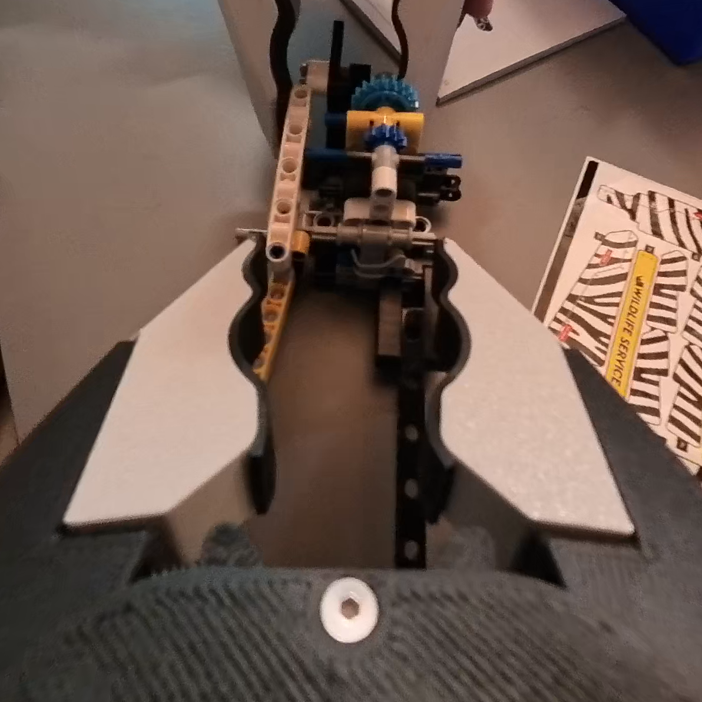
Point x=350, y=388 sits 17.0 cm from the camera.
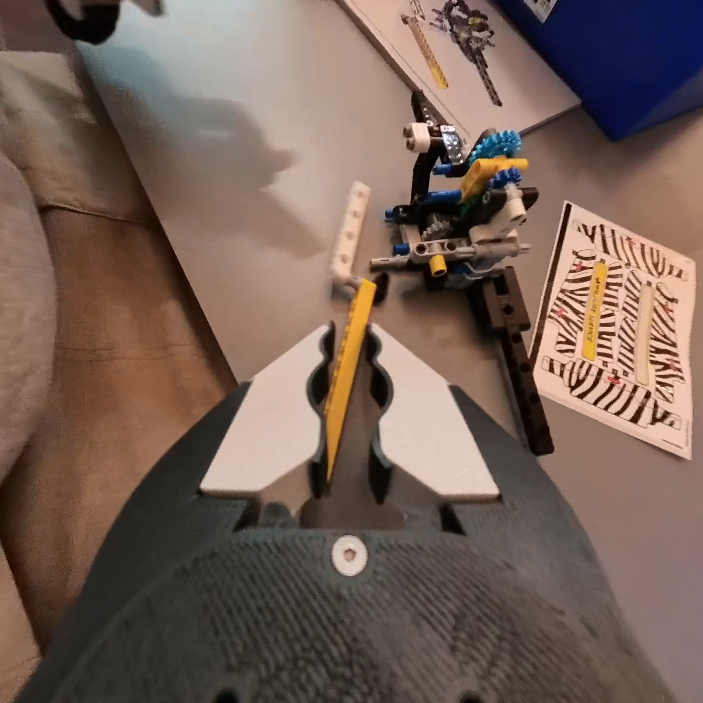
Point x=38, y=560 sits 11.3 cm from the camera.
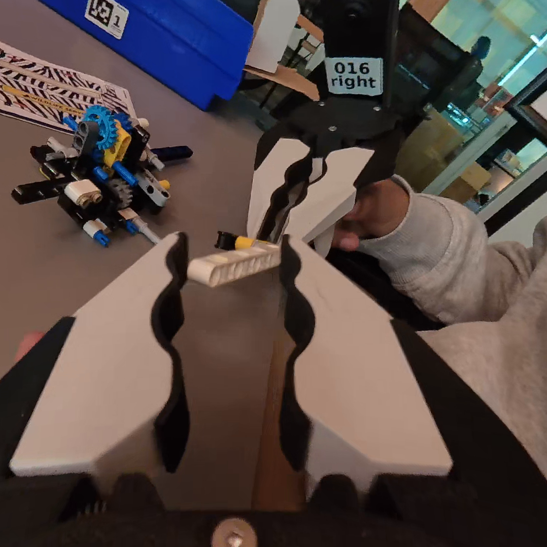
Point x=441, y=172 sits 425.4 cm from the camera.
